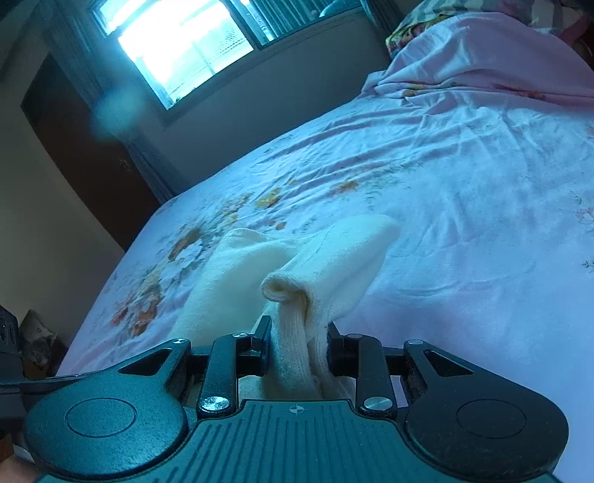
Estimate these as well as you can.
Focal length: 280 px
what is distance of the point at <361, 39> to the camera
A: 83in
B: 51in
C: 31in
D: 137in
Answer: B: 51in
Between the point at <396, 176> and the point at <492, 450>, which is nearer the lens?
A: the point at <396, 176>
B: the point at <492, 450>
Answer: B: the point at <492, 450>
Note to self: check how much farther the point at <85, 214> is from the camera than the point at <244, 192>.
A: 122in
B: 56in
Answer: B: 56in
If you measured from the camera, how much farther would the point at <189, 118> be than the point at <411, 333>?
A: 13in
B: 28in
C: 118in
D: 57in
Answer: D: 57in
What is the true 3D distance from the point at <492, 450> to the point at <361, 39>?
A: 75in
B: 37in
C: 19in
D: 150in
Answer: A: 75in
